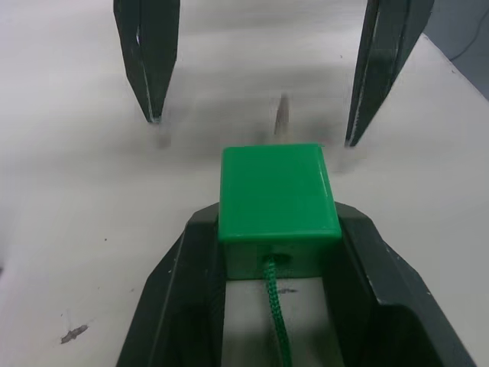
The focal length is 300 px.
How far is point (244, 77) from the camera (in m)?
0.155
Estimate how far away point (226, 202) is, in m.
0.075
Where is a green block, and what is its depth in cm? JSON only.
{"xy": [277, 210], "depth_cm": 7.2}
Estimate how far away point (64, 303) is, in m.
0.092
